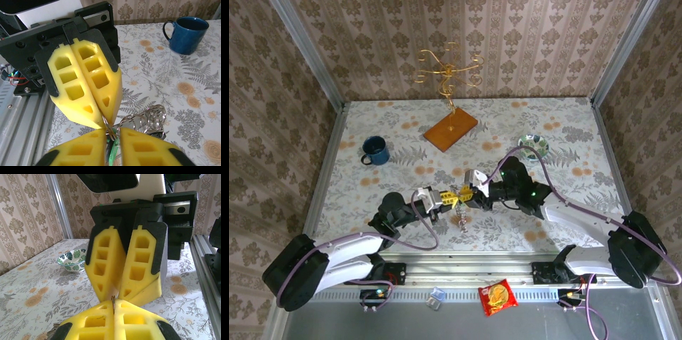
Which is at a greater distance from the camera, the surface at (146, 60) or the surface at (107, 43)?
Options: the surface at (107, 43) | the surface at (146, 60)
the surface at (146, 60)
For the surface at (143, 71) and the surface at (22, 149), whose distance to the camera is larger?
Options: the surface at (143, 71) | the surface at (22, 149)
the surface at (143, 71)
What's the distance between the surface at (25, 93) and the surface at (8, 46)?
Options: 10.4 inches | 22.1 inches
10.4 inches
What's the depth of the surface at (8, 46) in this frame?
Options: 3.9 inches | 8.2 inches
3.9 inches
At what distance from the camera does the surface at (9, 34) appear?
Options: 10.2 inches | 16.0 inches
10.2 inches
